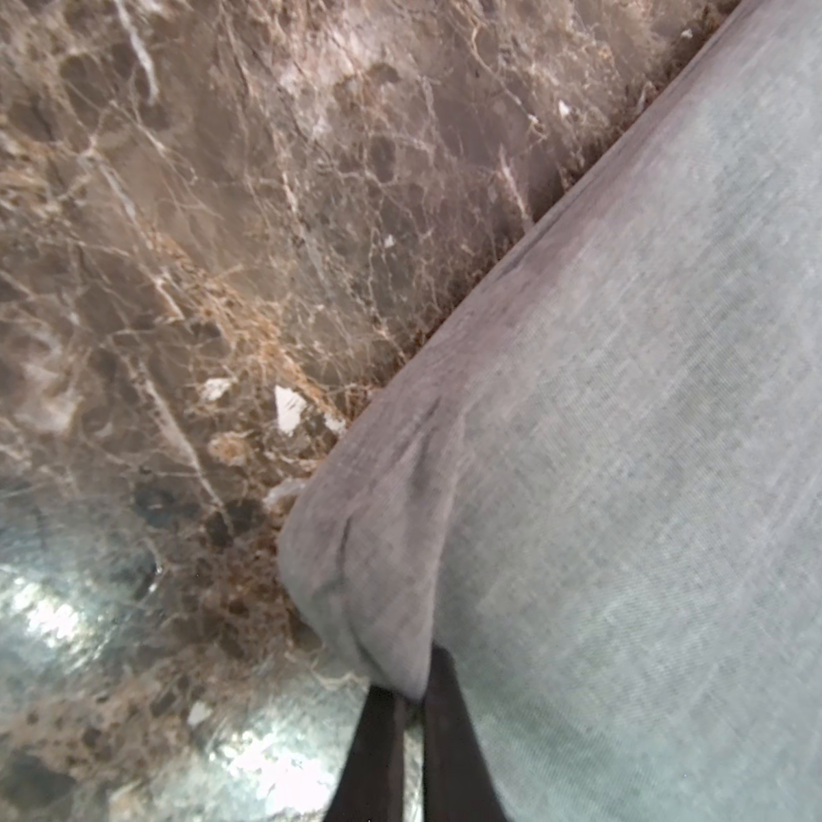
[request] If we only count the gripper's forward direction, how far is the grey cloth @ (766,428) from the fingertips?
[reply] Roughly 4.1 centimeters.
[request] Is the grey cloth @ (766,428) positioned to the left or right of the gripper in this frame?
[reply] Right.
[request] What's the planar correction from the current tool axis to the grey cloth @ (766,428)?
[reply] 9.1 centimeters right, 3.1 centimeters up.
